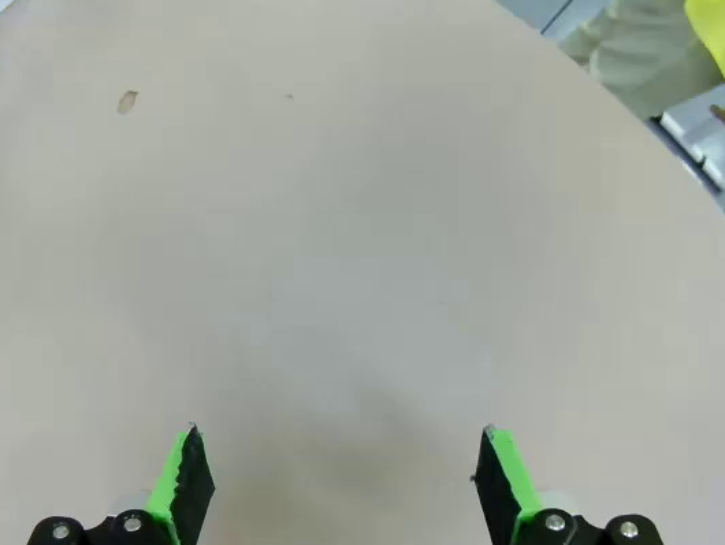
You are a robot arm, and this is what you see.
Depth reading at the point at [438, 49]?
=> 0.304 m.
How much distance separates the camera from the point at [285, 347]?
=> 0.246 m.
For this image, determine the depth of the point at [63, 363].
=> 0.222 m.
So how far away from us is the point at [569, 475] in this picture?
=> 0.261 m.
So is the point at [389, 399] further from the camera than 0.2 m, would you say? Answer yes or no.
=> Yes.
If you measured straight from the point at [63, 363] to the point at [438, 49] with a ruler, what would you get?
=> 0.293 m.
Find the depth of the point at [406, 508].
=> 0.240 m.
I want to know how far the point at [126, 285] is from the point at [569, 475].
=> 0.272 m.
